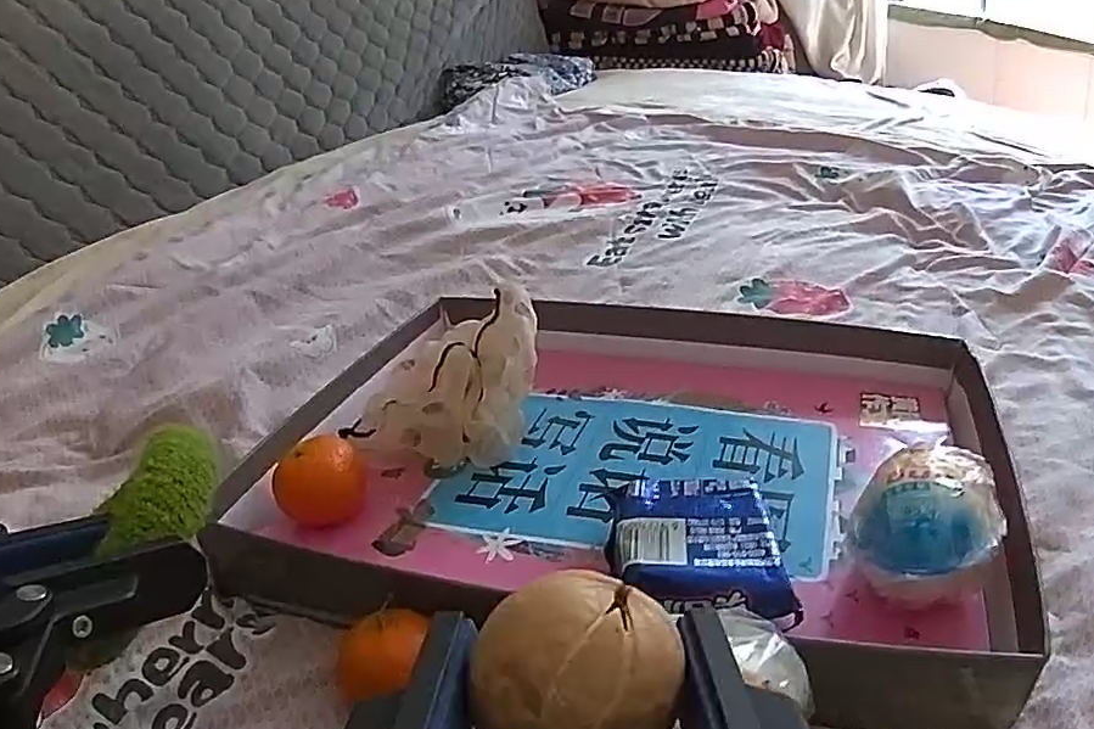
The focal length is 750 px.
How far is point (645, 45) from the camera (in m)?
1.76
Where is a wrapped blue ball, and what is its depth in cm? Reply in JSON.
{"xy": [929, 527], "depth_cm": 21.0}
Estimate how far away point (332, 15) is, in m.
1.04
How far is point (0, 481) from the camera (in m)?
0.32
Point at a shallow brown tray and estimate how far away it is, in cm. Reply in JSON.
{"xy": [1008, 466], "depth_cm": 25.8}
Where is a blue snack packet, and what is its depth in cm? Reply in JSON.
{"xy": [703, 551], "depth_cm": 23.8}
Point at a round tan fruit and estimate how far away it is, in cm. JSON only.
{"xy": [576, 679], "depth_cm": 9.8}
